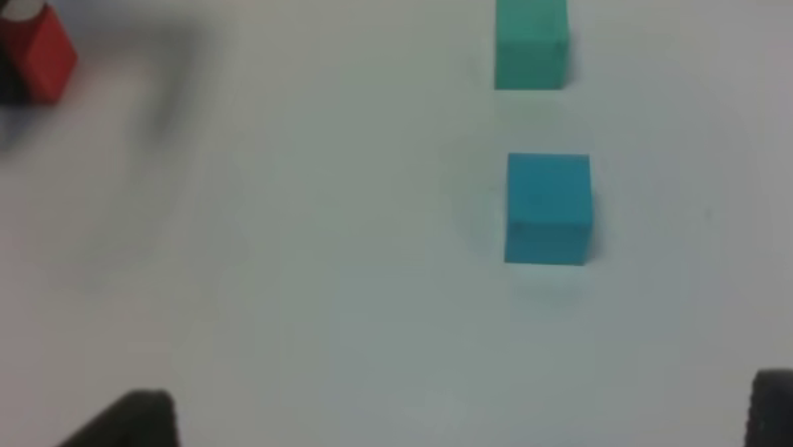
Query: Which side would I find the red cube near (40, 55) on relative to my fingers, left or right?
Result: left
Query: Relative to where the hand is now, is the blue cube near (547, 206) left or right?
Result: right
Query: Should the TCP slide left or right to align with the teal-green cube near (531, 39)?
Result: right
